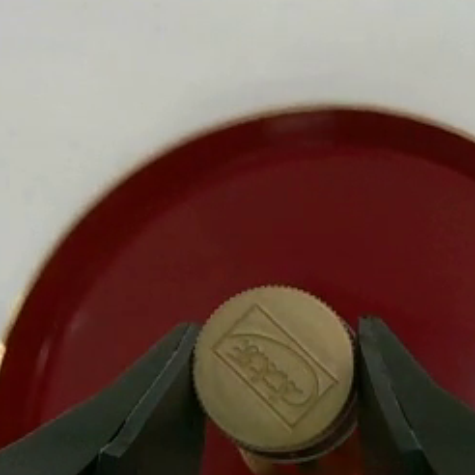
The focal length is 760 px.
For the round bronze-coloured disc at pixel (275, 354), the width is 2.4 cm.
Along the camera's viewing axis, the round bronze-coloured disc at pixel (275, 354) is 11.4 cm out.
